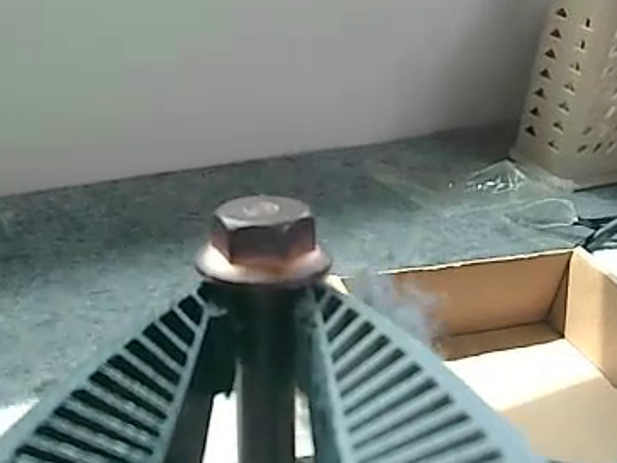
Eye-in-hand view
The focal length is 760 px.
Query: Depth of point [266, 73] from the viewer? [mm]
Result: 536 millimeters
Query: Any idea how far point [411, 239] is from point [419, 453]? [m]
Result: 0.418 meters
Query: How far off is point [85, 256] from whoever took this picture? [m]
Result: 0.439 meters
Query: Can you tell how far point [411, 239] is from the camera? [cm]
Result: 50.4 centimeters
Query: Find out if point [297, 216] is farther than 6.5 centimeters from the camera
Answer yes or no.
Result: yes
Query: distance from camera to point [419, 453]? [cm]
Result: 9.0 centimeters
